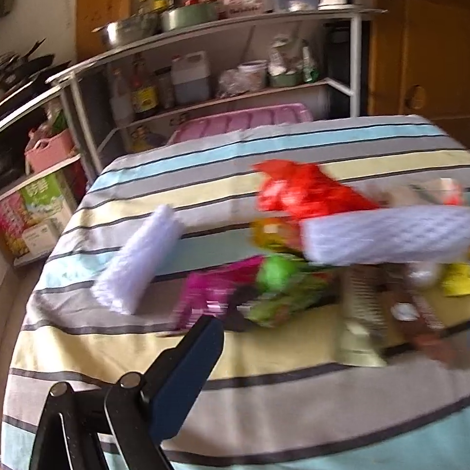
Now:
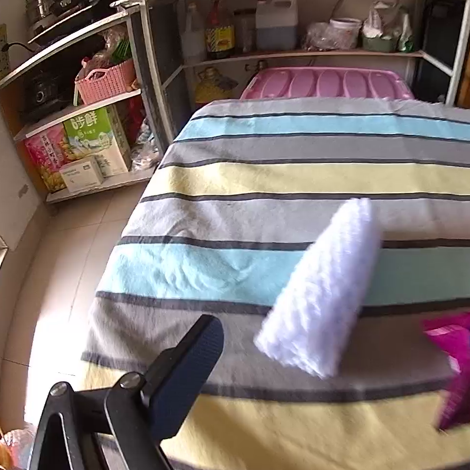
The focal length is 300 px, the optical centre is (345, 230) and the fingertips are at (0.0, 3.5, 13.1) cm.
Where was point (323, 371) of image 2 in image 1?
[125, 311]
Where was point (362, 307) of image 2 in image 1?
[155, 275]
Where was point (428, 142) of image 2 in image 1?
[258, 157]
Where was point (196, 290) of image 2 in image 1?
[79, 278]
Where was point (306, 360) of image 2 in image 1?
[114, 303]
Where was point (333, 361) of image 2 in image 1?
[130, 306]
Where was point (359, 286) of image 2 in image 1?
[149, 259]
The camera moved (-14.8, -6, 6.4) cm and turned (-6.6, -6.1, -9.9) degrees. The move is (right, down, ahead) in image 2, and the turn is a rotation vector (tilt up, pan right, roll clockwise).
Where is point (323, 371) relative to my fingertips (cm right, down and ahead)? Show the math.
Same point in image 1: (125, 311)
Lens distortion: too large to triangulate
Estimated depth ~ 13.9 cm
Right of the camera ~ -1.1 cm
Down from the camera ~ 7.1 cm
Offset = (right, down, depth) - fingertips = (-1.1, 7.1, 13.9) - (0.0, 3.5, 13.1) = (-1.1, 3.6, 0.8) cm
If I closed now, would that point be between the fingertips? no
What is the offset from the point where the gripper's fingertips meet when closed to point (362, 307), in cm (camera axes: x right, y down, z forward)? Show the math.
Same point in image 1: (155, 275)
Lens distortion: too large to triangulate
Estimated depth ~ 17.9 cm
Right of the camera = (x - centre x) * depth / focal length = (362 - 345) * 17.9 / 300 = 1.0 cm
Down from the camera = (y - centre y) * depth / focal length = (307 - 230) * 17.9 / 300 = 4.6 cm
Offset = (right, down, depth) - fingertips = (1.0, 4.6, 17.9) - (0.0, 3.5, 13.1) = (1.0, 1.1, 4.8) cm
If I closed now, would that point be between the fingertips? no
